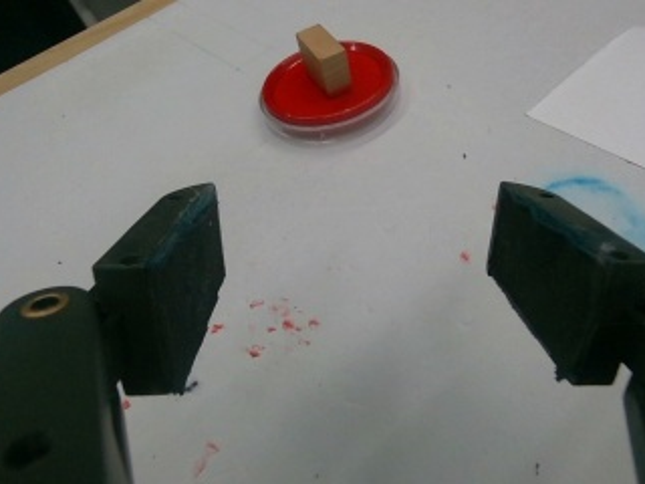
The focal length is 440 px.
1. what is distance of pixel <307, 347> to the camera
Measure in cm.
16.8 centimetres.
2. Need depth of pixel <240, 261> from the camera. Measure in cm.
20.0 centimetres.
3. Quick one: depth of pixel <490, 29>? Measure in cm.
26.9 centimetres.
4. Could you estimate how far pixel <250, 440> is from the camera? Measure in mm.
151 millimetres.
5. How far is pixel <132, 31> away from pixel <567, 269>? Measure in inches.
16.1 inches.
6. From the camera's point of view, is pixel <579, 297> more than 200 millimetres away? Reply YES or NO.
NO.
